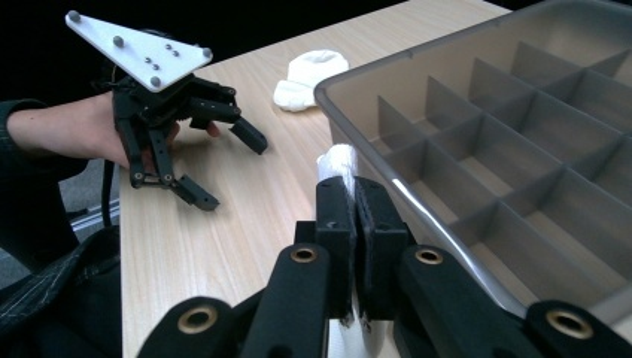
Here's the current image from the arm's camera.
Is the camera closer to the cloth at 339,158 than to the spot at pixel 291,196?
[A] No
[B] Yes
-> B
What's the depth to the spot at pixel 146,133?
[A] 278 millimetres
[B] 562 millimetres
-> A
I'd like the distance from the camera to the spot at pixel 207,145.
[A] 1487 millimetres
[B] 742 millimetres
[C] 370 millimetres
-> C
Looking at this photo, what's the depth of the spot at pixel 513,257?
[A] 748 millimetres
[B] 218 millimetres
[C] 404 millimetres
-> B
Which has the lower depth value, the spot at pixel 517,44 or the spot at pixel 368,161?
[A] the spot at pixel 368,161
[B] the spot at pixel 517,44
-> A
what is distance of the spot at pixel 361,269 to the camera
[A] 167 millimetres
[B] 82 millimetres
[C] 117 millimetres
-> B
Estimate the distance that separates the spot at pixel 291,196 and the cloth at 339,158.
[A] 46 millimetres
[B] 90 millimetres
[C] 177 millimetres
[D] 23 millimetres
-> C
